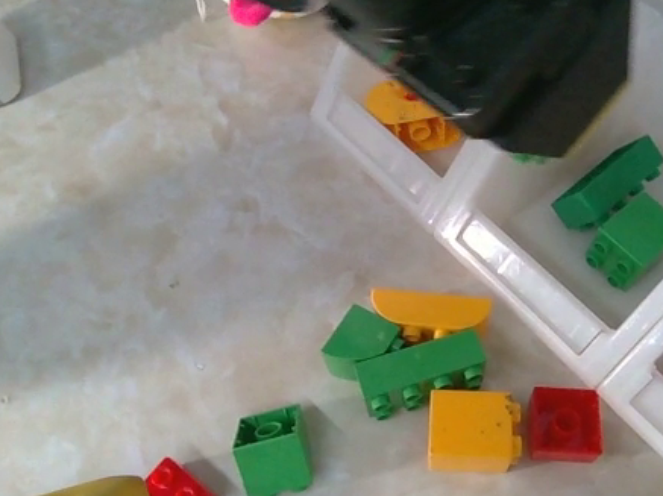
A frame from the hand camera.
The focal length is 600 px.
After rotating the image 180 degrees, does the yellow brick located at <471, 422> appear to the left of the green brick located at <272, 457>?
=> Yes.
If a hook dragged the yellow brick located at <471, 422> horizontally until it lined up with the picture's centre, would it move right or left?
=> Left.
